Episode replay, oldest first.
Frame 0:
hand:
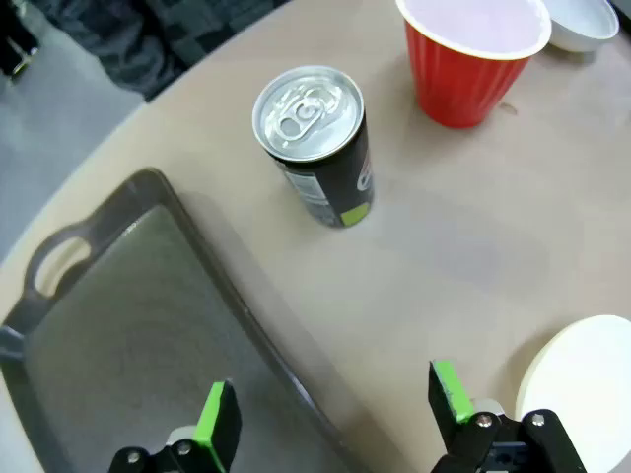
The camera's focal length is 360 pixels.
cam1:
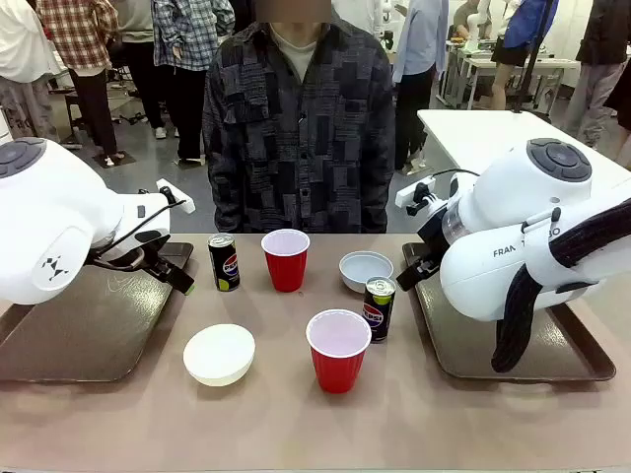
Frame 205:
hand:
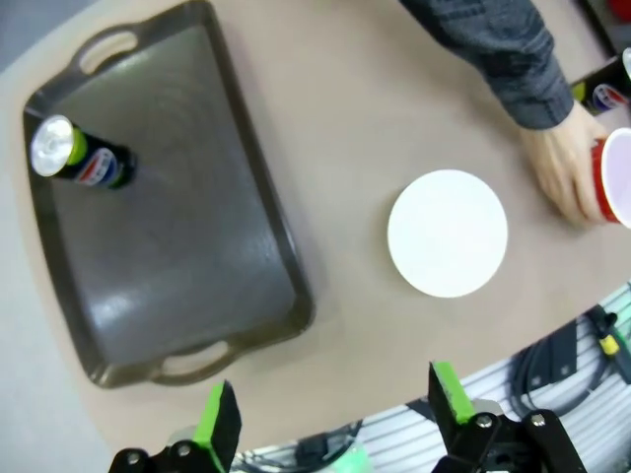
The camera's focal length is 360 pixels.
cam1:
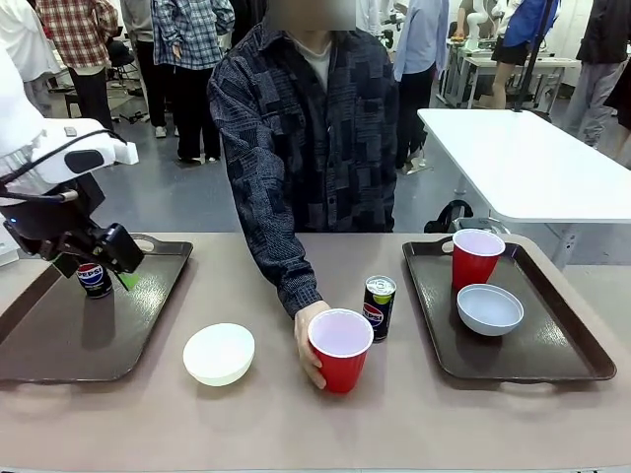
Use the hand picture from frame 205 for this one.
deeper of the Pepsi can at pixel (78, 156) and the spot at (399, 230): the spot at (399, 230)
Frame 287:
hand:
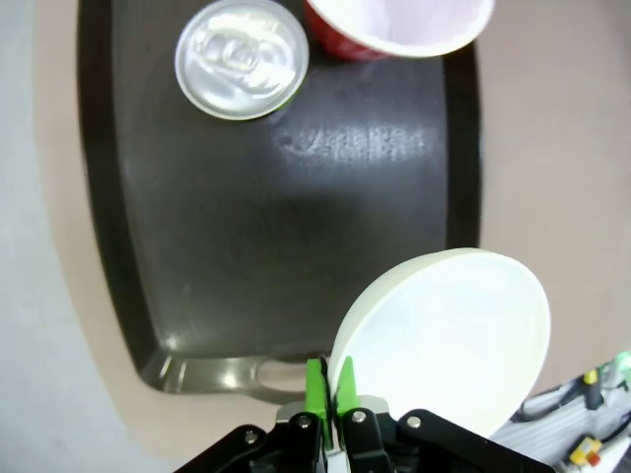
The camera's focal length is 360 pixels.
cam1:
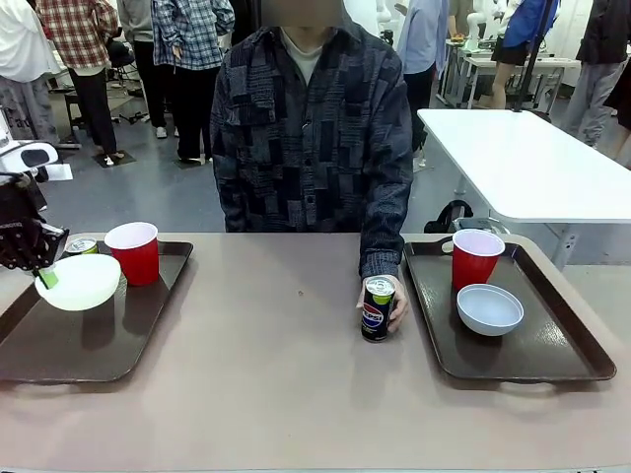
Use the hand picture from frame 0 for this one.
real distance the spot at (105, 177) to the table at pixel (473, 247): 29.9 cm
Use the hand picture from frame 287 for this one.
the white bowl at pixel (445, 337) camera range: 15.7 cm
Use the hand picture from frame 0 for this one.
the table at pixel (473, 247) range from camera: 23.0 cm
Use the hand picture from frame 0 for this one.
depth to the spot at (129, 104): 137.4 cm
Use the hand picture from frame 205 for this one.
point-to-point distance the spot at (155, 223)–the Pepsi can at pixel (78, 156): 10.9 cm
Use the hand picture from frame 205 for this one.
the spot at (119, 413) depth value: 35.2 cm
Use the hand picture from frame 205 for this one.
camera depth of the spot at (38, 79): 33.3 cm
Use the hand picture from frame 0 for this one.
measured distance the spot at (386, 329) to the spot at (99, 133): 158.9 cm
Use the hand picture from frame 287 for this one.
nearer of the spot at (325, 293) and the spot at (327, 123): the spot at (327, 123)
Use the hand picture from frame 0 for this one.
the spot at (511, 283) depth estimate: 22.0 cm
